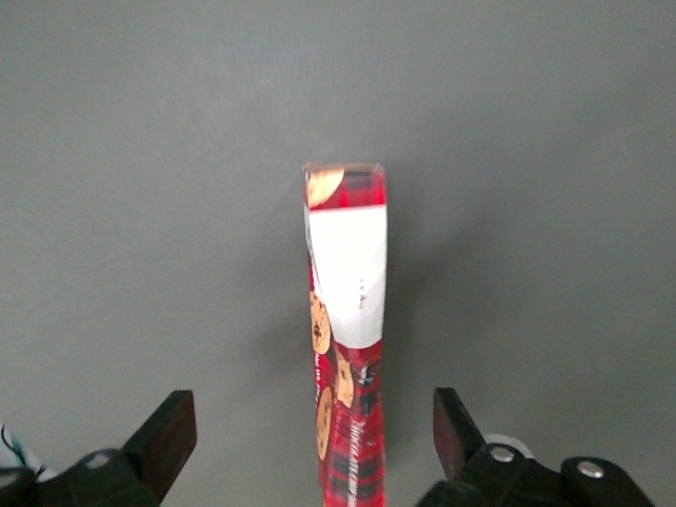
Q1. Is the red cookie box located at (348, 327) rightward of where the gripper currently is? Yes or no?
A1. Yes.

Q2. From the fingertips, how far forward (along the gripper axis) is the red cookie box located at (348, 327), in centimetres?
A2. 6.9

